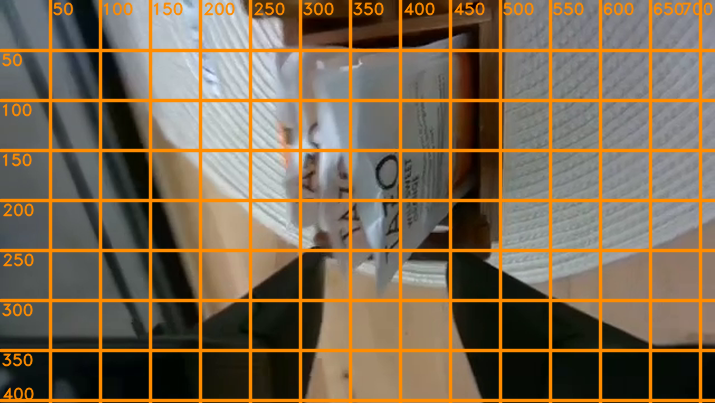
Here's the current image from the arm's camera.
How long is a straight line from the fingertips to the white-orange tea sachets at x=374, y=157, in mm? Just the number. 35
